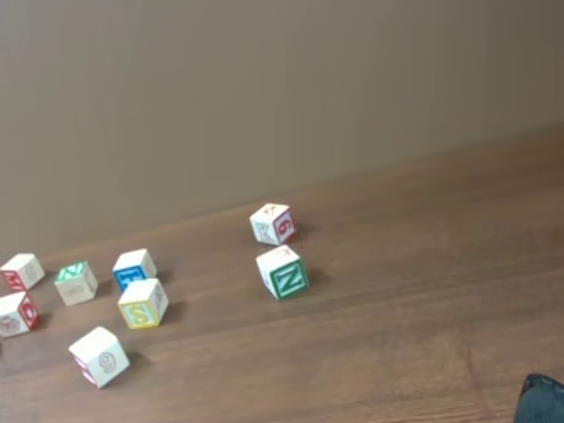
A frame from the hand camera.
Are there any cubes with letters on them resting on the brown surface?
Yes, there are.

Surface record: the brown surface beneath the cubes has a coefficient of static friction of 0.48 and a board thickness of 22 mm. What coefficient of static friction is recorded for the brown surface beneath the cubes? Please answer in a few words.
0.48

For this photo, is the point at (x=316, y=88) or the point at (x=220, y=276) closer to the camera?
The point at (x=220, y=276), it seems.

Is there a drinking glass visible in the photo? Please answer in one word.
No

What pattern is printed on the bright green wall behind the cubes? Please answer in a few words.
The wall is plain tan, not green.

